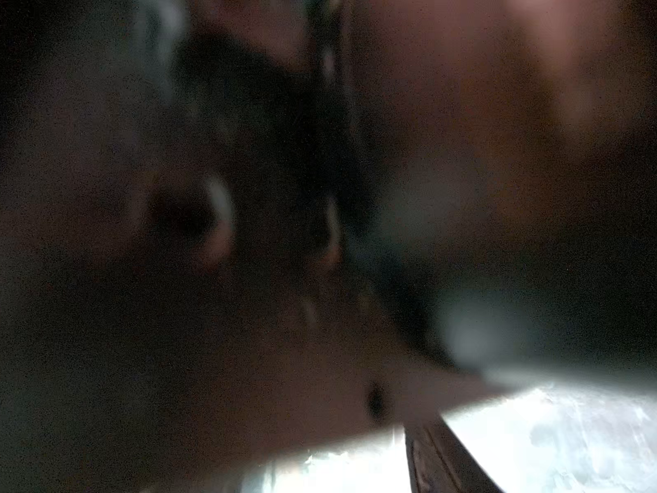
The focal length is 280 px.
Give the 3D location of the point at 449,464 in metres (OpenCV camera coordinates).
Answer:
(0.028, 0.047, 0.064)

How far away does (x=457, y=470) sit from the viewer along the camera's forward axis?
0.204ft

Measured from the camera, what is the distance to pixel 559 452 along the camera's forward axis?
16.6 cm

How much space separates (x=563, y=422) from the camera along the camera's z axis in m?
0.170

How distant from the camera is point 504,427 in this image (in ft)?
0.577

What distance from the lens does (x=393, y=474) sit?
0.180m

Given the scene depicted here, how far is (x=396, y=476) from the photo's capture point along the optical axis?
17.9cm

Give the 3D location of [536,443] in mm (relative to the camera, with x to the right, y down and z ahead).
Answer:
(127, 113, 170)

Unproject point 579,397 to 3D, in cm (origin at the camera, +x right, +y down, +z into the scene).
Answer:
(15.5, 8.7, 17.1)

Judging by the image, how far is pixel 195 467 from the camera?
0.023 m

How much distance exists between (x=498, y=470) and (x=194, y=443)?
0.219m

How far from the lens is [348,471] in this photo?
18.7cm

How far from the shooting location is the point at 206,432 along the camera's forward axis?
0.023 meters
